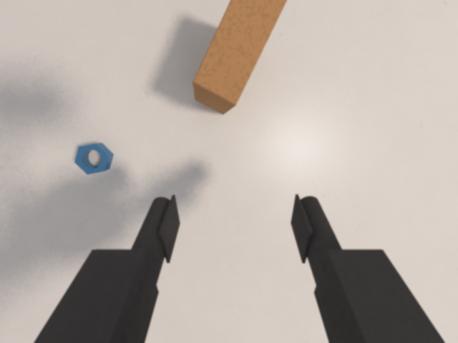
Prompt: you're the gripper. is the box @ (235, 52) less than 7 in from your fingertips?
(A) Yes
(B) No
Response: A

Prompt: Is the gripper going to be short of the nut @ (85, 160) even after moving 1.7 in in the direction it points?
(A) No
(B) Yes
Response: B

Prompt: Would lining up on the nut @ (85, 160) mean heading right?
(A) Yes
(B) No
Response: B

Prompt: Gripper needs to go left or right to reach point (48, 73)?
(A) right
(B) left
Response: B

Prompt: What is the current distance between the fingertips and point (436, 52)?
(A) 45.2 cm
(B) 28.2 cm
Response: B

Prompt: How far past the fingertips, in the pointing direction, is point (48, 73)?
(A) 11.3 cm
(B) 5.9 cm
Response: A

